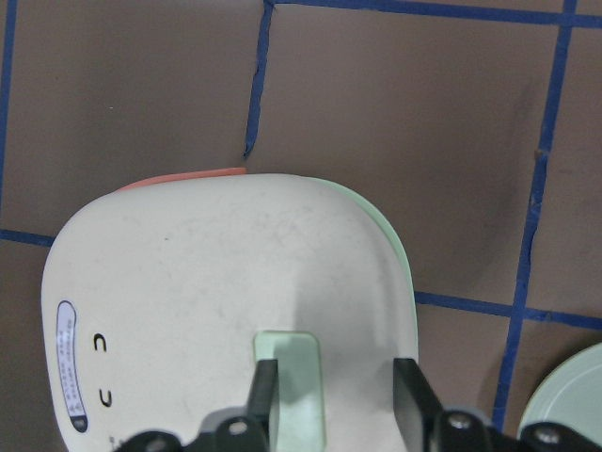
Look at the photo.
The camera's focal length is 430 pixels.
Query: to reach the pale green button at (288,363) the gripper should move how much each direction in its frame
Use inches. Count right and down and forward as positive.
Result: -0.7, -0.3, 0.1
